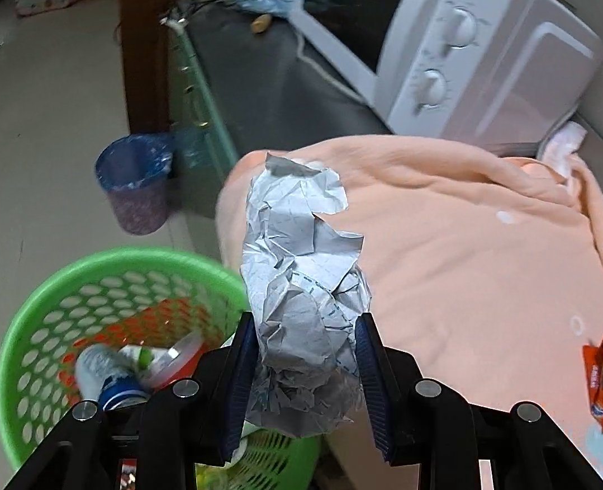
camera-nearest of the spot at pixel (130, 223) and the spot at pixel (193, 315) ... spot at pixel (193, 315)
the green basket @ (25, 323) distance to camera (mm) ... 215
the white microwave @ (438, 36) farther than the crumpled paper wad @ (302, 287) by (mm) ... 148
front-most of the spot at pixel (74, 120), the spot at pixel (232, 368) ... spot at pixel (232, 368)
farther one between the spot at pixel (378, 73) and the spot at pixel (275, 487) ... spot at pixel (378, 73)
